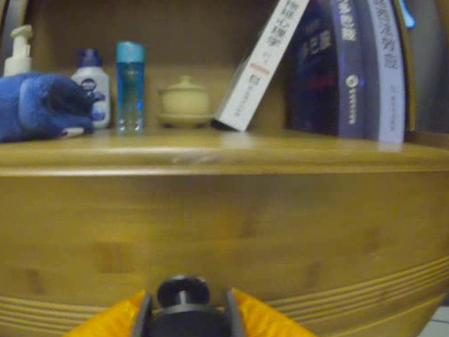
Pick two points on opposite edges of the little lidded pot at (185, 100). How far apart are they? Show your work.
Actual size ≈ 7.0 cm
Edge pixels: (160, 103), (210, 101)
Size in pixels = √((210 − 160)² + (103 − 101)²) = 50 px
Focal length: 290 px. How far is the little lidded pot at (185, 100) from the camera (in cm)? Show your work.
Distance from the camera = focal length × actual size / size in pixels = 290 × 7.0 / 50 = 40.6 cm
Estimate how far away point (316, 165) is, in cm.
15.1
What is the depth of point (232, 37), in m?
0.481
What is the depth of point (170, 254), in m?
0.151
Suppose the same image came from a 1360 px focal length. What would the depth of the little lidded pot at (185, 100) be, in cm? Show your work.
Distance from the camera = focal length × actual size / size in pixels = 1360 × 7.0 / 50 = 190.4 cm
